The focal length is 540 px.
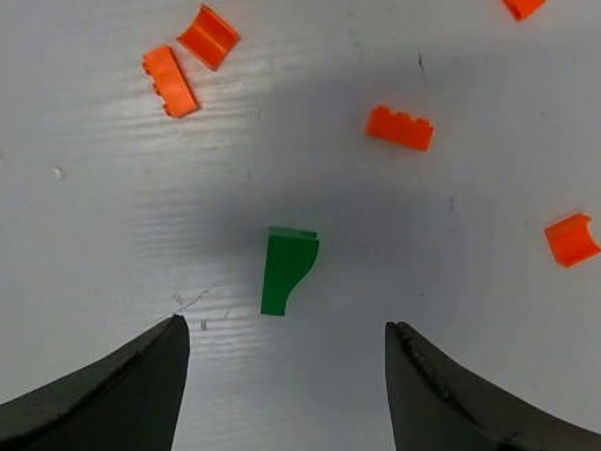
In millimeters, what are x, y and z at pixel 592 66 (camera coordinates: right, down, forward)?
(111, -60, 207)

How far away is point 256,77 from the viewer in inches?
8.04

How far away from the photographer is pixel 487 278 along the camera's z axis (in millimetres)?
222

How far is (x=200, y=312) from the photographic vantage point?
22.1 centimetres

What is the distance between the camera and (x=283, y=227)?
0.706 ft

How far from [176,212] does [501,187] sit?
0.129m

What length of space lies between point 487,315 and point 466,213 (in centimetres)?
4.6

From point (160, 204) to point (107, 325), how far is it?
56 millimetres

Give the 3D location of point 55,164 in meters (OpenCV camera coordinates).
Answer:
(-0.093, -0.023, 0.208)

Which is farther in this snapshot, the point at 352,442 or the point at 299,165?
the point at 352,442

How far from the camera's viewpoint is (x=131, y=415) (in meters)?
0.100

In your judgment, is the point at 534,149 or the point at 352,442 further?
the point at 352,442

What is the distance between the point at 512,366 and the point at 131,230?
0.171m

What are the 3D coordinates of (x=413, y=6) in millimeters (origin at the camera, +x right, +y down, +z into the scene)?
(41, -80, 201)

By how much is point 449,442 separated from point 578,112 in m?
0.174

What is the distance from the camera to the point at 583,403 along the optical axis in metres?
0.235

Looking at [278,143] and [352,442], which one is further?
[352,442]

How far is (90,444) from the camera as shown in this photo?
81 mm

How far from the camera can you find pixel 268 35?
20.1cm

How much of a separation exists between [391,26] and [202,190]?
3.67 inches

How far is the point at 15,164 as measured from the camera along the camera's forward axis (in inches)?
8.15
